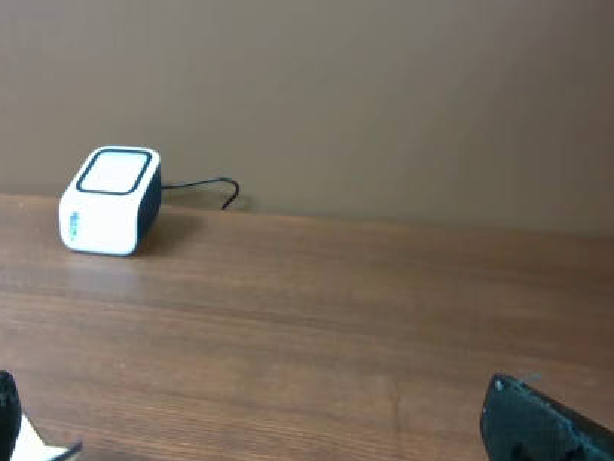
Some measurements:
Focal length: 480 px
which is deeper the spot at x=436, y=423 or the spot at x=139, y=72

spot at x=139, y=72

In this picture, how far from the camera is the spot at x=333, y=394? (in inches) Number only.

14.0

Can you tell how far the spot at x=79, y=183 is from the camera? (in inches) Number only.

20.0

which is deeper the spot at x=271, y=448 or the spot at x=167, y=174

spot at x=167, y=174

